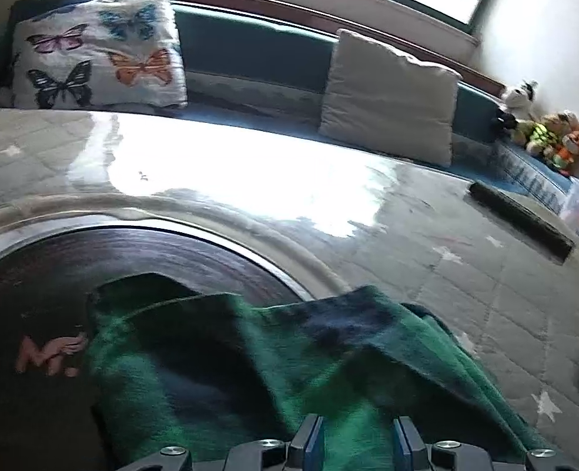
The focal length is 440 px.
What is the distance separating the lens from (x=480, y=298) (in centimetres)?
33.5

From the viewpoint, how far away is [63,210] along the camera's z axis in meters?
0.293

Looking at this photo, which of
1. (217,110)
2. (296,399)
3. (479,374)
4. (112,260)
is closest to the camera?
(296,399)

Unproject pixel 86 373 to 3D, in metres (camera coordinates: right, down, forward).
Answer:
(-0.100, 0.060, 0.187)

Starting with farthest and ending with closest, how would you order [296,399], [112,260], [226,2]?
[226,2] > [112,260] > [296,399]

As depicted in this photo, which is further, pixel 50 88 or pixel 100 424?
pixel 50 88

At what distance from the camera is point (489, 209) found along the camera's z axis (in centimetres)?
53.4

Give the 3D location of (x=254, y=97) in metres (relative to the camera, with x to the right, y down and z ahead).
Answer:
(-0.152, -0.559, 1.718)

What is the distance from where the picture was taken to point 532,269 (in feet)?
1.382

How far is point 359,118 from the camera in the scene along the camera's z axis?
170.9 centimetres

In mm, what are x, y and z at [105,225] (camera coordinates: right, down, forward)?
(-130, -12, 292)

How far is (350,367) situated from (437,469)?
0.083 metres

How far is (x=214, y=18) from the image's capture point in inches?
60.85

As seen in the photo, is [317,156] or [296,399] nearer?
[296,399]

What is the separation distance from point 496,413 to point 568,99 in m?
2.102

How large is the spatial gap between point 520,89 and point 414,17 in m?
0.820

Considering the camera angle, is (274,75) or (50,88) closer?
(50,88)

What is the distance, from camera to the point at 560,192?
1537mm

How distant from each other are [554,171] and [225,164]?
69.08 inches

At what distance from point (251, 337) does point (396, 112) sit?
1.700 m

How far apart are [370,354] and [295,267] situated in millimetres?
134

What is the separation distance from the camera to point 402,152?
174.4 cm

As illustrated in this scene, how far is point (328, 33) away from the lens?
1.880m
